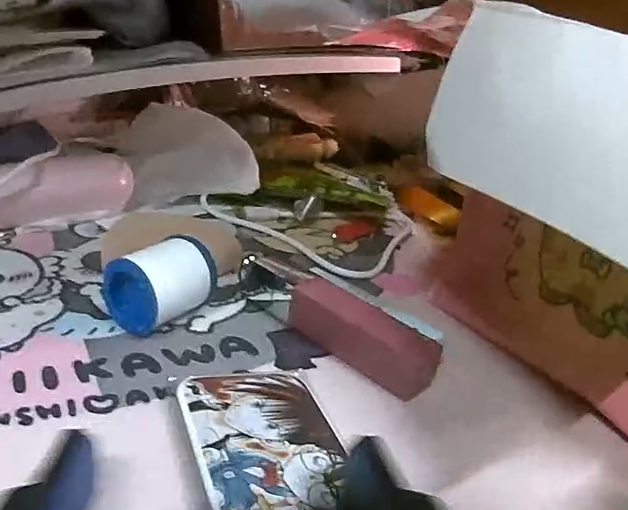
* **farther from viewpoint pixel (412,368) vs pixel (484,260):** pixel (484,260)
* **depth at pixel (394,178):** 38.1 cm
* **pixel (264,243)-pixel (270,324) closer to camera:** pixel (270,324)
